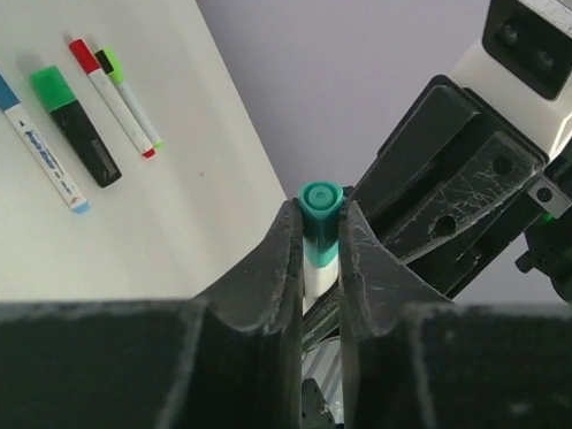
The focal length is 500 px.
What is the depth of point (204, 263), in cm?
49.2
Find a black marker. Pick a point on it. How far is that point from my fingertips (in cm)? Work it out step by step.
Where the fingertips would meet: at (322, 213), depth ≈ 14.9 cm
Black marker: at (52, 90), depth ≈ 38.9 cm
Ahead = object depth − fingertip depth = 38.9 − 14.9 = 24.0 cm
Right of the fingertips ≈ -21.7 cm
Down from the fingertips ≈ -6.9 cm
Total distance = √(ahead² + right² + down²) = √(24.0² + (-21.7)² + (-6.9)²) = 33.1 cm
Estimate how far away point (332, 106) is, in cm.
71.4
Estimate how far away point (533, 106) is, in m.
0.206
